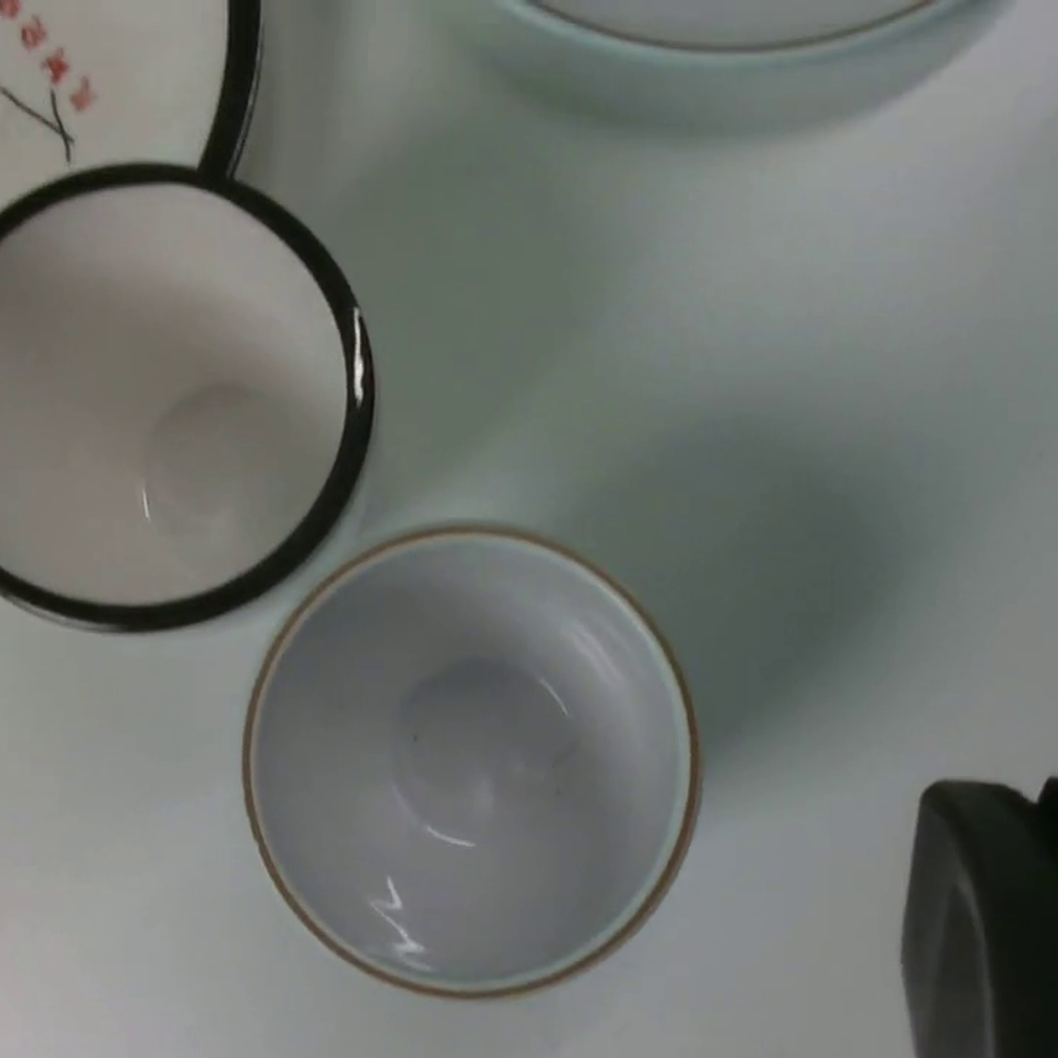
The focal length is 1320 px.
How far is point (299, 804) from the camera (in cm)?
22.1
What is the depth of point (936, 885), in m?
0.111
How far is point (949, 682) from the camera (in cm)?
28.6
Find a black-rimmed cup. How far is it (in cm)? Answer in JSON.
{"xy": [138, 401], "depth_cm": 27.0}
